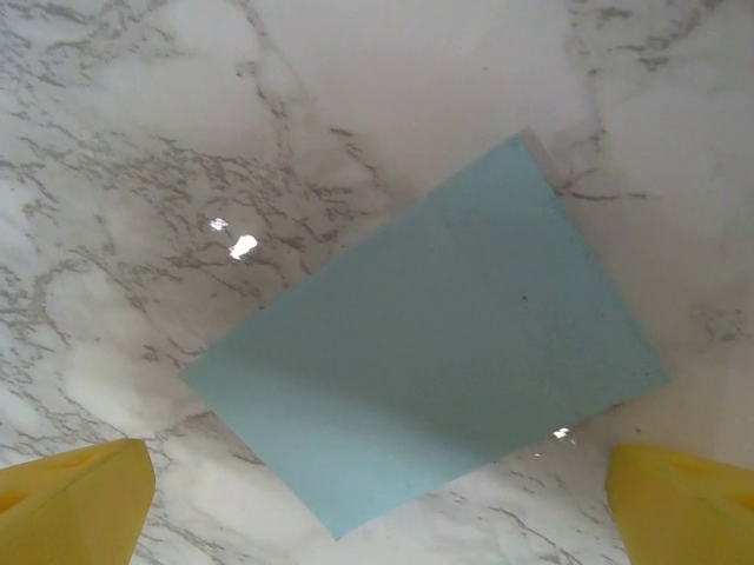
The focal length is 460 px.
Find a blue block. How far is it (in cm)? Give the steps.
Pixel: (430, 341)
Opposite edges: (252, 451), (595, 256)
Apparent span = sqrt((595 - 252)**2 + (451 - 256)**2) = 395 px
Real span ~ 8.0 cm
Distance = focal length * real span / apparent span = 460 * 8.0 / 395 = 9.3 cm
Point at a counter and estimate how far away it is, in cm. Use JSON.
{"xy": [354, 94], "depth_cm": 7.8}
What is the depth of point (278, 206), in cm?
8.6
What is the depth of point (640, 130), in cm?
7.2
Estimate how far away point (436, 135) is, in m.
0.077
